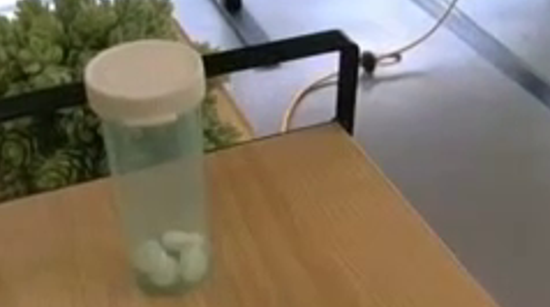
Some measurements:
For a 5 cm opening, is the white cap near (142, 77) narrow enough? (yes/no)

Yes.

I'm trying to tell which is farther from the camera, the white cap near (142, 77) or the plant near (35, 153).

The plant.

